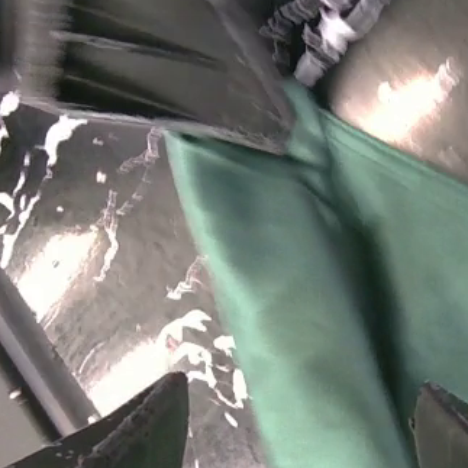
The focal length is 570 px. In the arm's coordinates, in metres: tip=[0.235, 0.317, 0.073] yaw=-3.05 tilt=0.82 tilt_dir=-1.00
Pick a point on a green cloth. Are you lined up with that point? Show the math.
Green cloth: pixel (374, 278)
Where the gripper would land, going straight down: (361, 353)
Error right in the image ~ -0.002 m
Error up in the image ~ 0.023 m
Image right, in the arm's axes = (cos(yaw), sin(yaw)) = (cos(-3.05), sin(-3.05)) = (-0.996, -0.091)
Image up, in the arm's axes = (-sin(yaw), cos(yaw)) = (0.091, -0.996)
Move = error right * image right + error up * image up = -0.002 * (-0.996, -0.091) + 0.023 * (0.091, -0.996) = (0.004, -0.023) m
New position = tip + move = (0.235, 0.317) + (0.004, -0.023) = (0.239, 0.294) m
Length of the move = sqrt(0.004**2 + (-0.023)**2) = 0.023 m
Lined up (within 0.02 m)? 0.023 >= 0.02, so no
